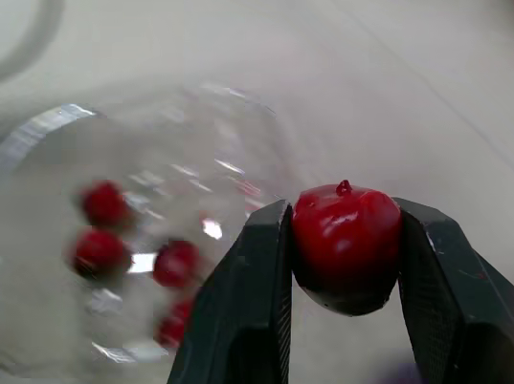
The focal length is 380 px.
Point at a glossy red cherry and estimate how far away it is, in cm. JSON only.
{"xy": [346, 224], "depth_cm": 7.8}
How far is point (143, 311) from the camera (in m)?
0.23
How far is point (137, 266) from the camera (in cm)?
24.7
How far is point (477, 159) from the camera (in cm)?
30.1
